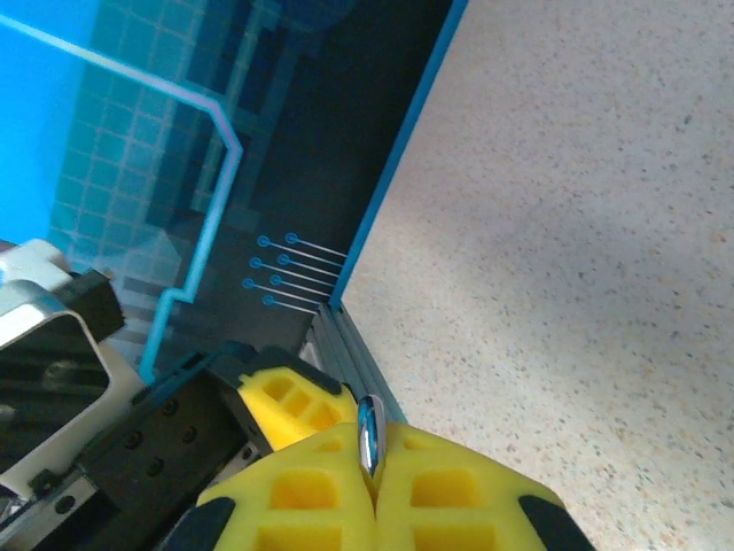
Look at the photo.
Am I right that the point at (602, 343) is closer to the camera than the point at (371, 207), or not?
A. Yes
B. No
A
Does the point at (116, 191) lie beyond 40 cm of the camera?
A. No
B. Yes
B
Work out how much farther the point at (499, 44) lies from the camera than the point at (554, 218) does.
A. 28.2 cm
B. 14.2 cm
B
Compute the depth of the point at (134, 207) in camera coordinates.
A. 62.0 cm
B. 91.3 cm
A
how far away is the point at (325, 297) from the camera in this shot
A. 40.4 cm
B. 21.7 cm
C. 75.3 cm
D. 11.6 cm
C
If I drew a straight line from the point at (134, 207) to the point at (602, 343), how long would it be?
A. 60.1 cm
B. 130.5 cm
A
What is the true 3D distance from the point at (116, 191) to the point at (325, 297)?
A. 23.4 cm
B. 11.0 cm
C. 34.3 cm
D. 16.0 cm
C
